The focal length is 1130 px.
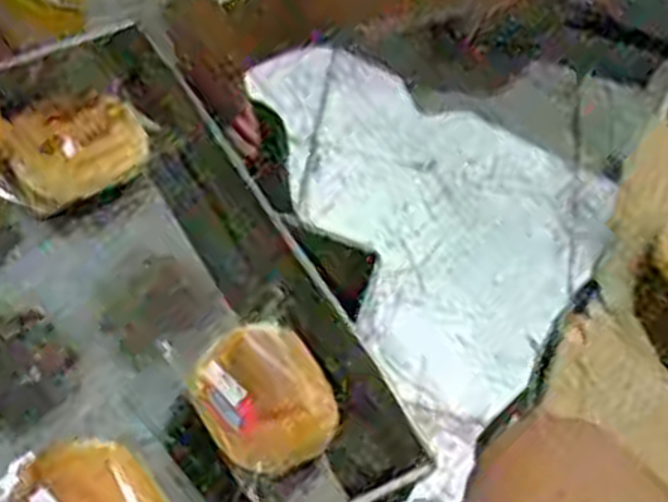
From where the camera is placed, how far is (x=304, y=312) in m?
0.747

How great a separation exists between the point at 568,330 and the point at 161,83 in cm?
34.7

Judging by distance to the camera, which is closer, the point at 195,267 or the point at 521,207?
the point at 195,267

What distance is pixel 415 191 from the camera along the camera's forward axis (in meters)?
1.325

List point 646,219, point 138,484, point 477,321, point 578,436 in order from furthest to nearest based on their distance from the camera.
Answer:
point 477,321 → point 646,219 → point 138,484 → point 578,436

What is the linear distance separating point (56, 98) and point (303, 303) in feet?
0.813

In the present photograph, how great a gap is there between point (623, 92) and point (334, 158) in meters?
0.393

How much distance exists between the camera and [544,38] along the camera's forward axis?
1.445m

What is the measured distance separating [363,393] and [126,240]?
0.708 feet

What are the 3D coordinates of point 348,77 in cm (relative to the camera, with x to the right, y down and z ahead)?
(1.7, -21.2, 138.4)

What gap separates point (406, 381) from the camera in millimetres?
1168

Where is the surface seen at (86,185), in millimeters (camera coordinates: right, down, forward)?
(-183, -49, 824)

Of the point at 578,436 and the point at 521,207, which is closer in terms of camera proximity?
the point at 578,436

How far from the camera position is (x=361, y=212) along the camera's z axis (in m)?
1.289

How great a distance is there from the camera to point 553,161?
4.490 feet

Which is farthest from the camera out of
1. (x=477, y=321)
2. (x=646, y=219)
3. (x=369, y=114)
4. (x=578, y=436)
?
(x=369, y=114)

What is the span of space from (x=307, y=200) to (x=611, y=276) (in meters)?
0.569

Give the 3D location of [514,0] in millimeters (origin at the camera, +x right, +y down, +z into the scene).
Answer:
(224, -312, 1429)

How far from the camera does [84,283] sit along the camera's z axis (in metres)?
0.788

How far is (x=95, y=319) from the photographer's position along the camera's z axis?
30.48 inches

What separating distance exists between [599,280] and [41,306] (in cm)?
38.3

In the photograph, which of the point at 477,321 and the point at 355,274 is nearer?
the point at 355,274

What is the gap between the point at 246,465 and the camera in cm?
70.4
